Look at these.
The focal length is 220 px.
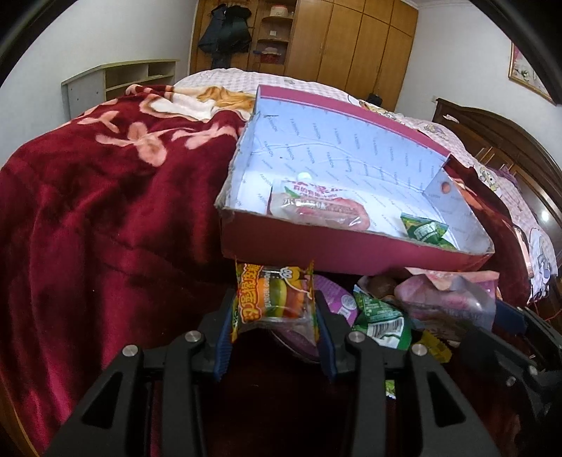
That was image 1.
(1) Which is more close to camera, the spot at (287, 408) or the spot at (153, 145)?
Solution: spot at (287, 408)
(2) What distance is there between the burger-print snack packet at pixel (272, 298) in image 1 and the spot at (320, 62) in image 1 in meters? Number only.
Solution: 2.949
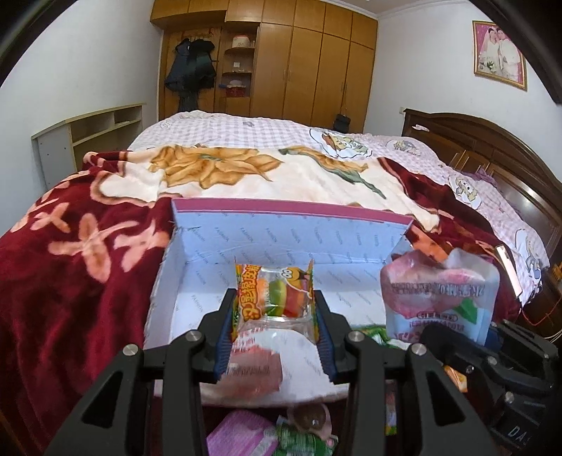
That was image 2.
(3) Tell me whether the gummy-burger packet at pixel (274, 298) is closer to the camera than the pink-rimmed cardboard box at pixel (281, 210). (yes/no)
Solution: yes
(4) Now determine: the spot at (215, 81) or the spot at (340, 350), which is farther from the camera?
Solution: spot at (215, 81)
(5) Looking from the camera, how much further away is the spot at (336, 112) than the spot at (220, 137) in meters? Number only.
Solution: 1.684
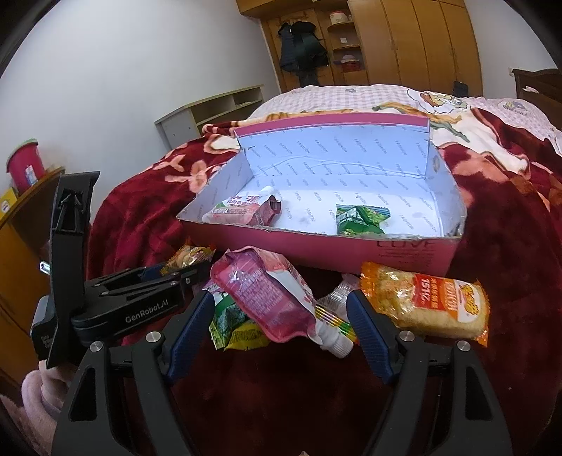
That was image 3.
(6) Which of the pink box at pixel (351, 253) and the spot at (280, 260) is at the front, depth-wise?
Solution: spot at (280, 260)
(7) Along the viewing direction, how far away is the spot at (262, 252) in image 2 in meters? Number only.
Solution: 0.249
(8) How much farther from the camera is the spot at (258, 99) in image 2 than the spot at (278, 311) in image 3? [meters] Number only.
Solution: 2.168
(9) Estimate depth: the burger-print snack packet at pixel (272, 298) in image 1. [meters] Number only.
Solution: 0.104
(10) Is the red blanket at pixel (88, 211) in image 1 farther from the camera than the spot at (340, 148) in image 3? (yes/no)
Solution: no
